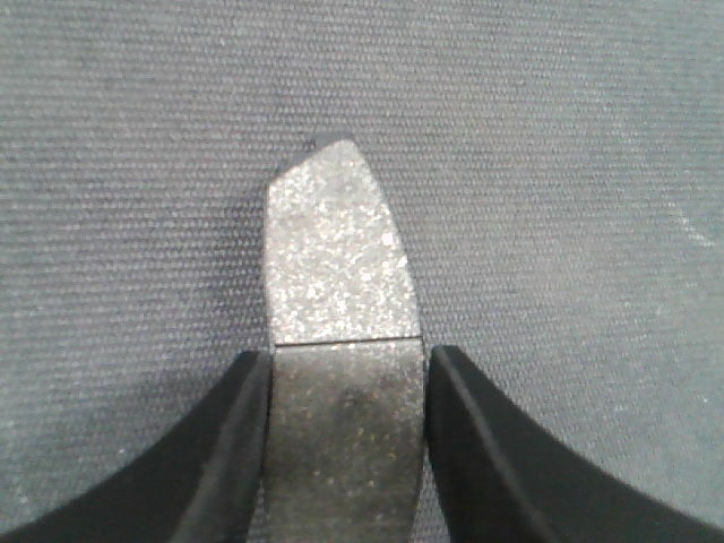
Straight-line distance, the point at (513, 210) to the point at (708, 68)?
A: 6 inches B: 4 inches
B
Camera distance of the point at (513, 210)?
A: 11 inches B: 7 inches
B
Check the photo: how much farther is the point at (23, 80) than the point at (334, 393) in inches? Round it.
1 inch
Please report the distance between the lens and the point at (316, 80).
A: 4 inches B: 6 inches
B
